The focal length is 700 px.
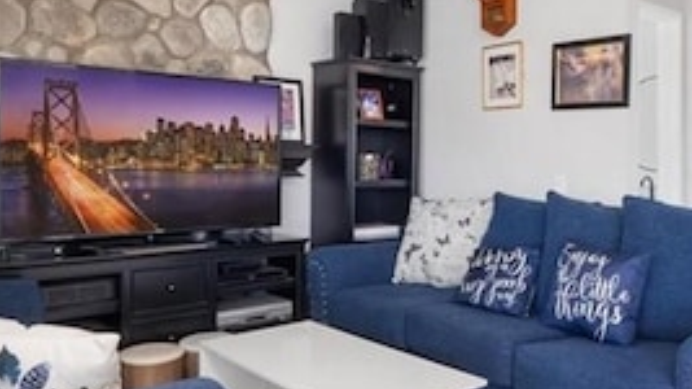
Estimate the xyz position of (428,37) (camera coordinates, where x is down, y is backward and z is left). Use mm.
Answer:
(-1016, -4457, -549)

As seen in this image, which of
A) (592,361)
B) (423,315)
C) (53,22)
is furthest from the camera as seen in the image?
(53,22)

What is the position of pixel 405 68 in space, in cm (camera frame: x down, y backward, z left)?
(-80, -436, -39)

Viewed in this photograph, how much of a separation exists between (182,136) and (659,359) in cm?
249

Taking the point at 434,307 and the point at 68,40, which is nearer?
the point at 434,307

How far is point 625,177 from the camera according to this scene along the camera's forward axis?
3349 millimetres

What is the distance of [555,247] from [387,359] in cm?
101

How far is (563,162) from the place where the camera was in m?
3.63

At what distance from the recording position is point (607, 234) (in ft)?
9.25

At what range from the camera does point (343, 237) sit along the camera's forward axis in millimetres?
4243

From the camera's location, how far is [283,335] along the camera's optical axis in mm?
2690

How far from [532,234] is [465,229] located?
0.42 m

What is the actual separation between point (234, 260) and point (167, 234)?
36cm

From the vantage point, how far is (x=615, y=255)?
261cm

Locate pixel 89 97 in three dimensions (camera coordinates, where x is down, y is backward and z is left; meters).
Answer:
(-0.46, -3.40, 1.19)

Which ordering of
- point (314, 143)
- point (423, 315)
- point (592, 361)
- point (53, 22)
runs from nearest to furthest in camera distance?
point (592, 361) < point (423, 315) < point (53, 22) < point (314, 143)

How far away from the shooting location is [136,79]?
3.55 meters

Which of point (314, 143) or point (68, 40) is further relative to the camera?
point (314, 143)

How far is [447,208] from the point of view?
360 centimetres

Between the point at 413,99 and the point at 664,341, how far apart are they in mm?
2434

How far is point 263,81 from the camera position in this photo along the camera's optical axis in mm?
4052

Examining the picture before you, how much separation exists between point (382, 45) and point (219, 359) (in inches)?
92.8
